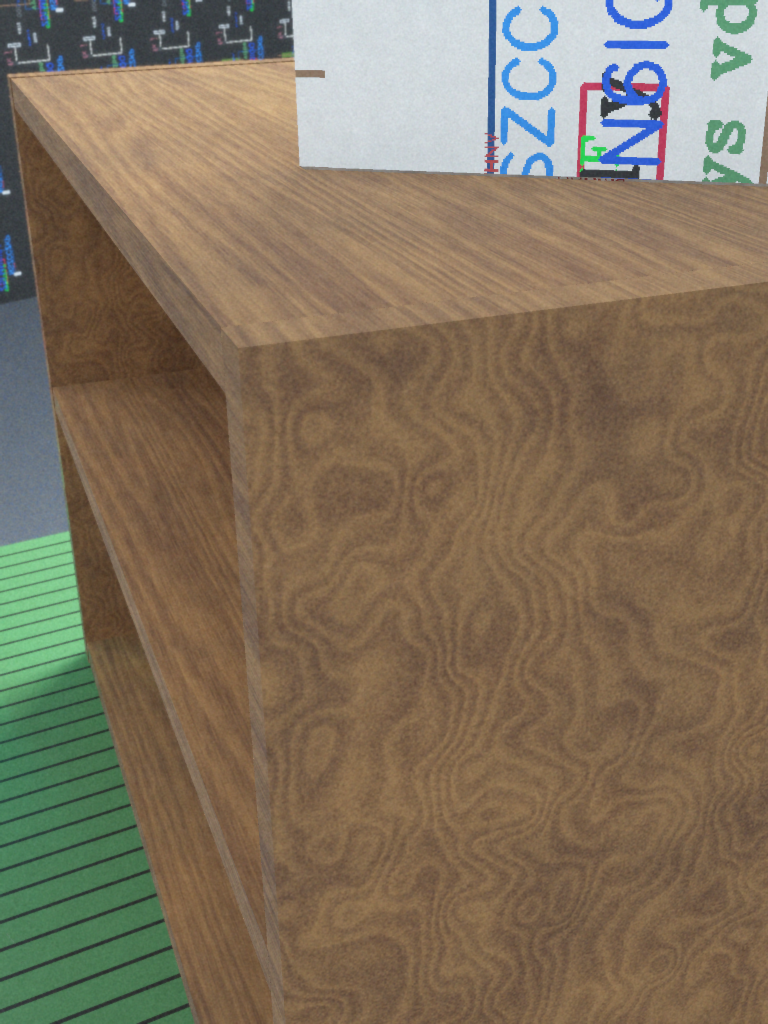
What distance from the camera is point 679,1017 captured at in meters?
0.30

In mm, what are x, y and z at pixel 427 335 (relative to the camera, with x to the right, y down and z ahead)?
(7, -29, 212)

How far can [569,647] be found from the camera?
248mm

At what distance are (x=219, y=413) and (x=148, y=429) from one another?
3.3cm

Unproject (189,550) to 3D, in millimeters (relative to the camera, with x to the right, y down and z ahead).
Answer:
(-66, 13, 440)

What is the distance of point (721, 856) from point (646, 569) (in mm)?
79

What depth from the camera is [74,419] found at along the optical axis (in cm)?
55.6

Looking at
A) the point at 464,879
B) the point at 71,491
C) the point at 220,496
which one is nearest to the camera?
the point at 464,879

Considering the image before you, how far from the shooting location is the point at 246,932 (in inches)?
18.28

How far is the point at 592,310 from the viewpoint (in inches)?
8.69

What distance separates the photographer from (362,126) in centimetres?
33.0

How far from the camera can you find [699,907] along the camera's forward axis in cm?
29.0

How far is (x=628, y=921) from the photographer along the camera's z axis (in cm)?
28.4

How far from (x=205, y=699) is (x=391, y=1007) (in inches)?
4.46

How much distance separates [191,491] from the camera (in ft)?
1.59

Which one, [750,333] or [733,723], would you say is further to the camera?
[733,723]

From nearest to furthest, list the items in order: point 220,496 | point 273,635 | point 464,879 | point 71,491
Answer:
point 273,635 → point 464,879 → point 220,496 → point 71,491

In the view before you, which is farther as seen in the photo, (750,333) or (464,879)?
(464,879)

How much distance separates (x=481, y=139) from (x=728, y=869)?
0.18 metres

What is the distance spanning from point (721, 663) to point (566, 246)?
0.292 ft

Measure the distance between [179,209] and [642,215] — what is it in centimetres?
10.4

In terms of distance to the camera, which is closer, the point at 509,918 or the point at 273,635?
the point at 273,635

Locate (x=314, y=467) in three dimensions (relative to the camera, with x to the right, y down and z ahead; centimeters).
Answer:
(-1.1, -0.7, 21.5)
